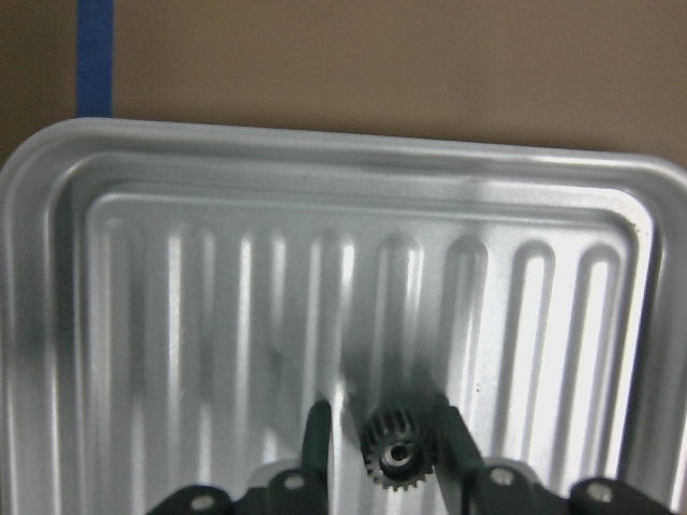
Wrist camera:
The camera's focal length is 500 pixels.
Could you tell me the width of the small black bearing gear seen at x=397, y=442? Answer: about 2.1 cm
